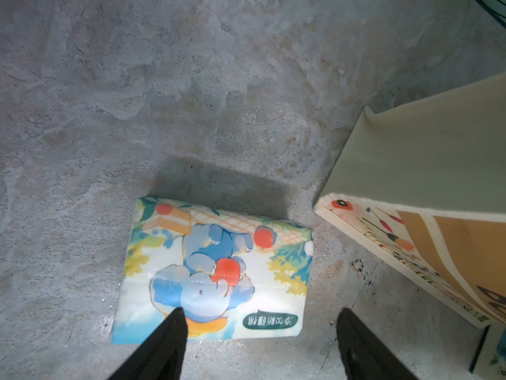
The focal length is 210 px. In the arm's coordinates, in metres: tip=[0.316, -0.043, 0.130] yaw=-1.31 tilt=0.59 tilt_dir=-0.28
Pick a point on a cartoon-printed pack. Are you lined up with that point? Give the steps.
Cartoon-printed pack: at (224, 264)
Going straight down, the gripper lands at: (233, 270)
Gap right in the picture ≈ -0.007 m
Gap up in the picture ≈ 0.005 m
Picture right, in the arm's axes = (cos(yaw), sin(yaw)) = (cos(-1.31), sin(-1.31)) = (0.258, -0.966)
Picture up, in the arm's axes = (-sin(yaw), cos(yaw)) = (0.966, 0.258)
Move = gap right * picture right + gap up * picture up = -0.007 * (0.258, -0.966) + 0.005 * (0.966, 0.258) = (0.003, 0.008) m
Goal = tip + move = (0.316, -0.043) + (0.003, 0.008) = (0.319, -0.035) m
Distance to move = sqrt(0.003^2 + 0.008^2) = 0.009 m
Lined up (within 0.02 m)? 0.009 < 0.02, so yes
